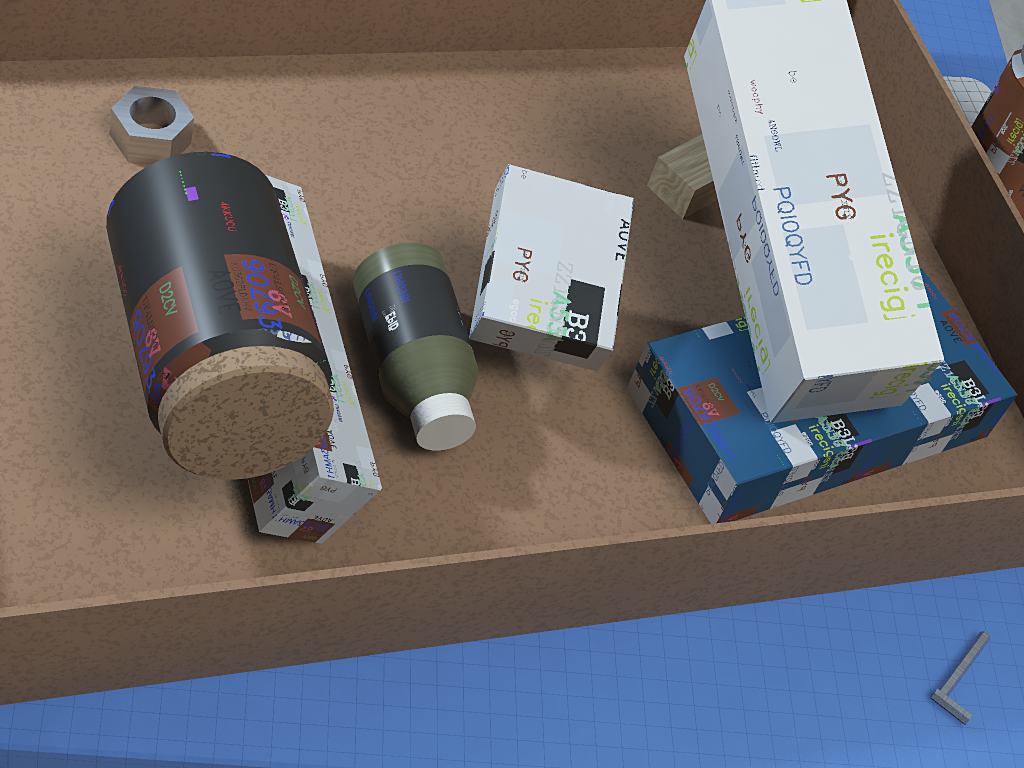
need distance the jar @ 219,316 to pixel 96,691
(A) 359 millimeters (B) 175 millimeters
-> (B) 175 millimeters
Say the depth of the box @ 552,268.
(A) 530 millimeters (B) 904 millimeters
-> (B) 904 millimeters
the depth at pixel 281,600?
(A) 768 millimeters (B) 248 millimeters (C) 436 millimeters
-> (A) 768 millimeters
Pixel 241,325 further away than pixel 557,336?
(A) Yes (B) No
-> (B) No
Estimate the camera's range to the jar @ 219,316.
(A) 390 millimeters (B) 766 millimeters
-> (B) 766 millimeters
Check if pixel 96,691 is closer to camera than pixel 34,120.
(A) Yes (B) No
-> (A) Yes
Give me the range from the camera to pixel 365,585.
(A) 1338 millimeters (B) 777 millimeters (C) 452 millimeters
-> (B) 777 millimeters
